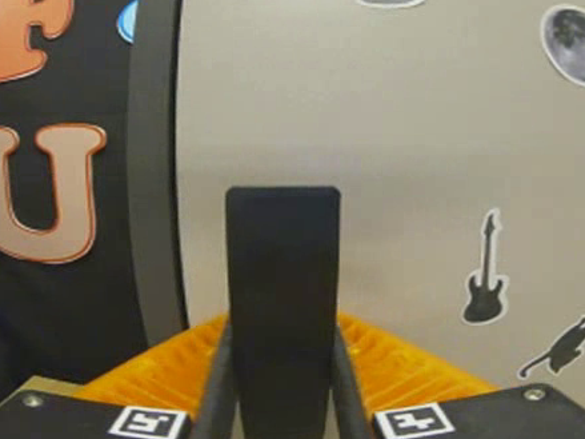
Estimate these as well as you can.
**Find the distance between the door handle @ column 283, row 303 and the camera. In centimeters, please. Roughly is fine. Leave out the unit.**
12

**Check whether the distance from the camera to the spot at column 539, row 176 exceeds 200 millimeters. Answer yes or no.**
No

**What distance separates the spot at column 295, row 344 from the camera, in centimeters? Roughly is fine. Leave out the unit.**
12

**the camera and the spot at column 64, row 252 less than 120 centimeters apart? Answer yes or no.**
Yes

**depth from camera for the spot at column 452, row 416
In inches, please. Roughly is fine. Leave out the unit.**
3

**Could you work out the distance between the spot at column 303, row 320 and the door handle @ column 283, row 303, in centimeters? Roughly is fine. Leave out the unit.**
1

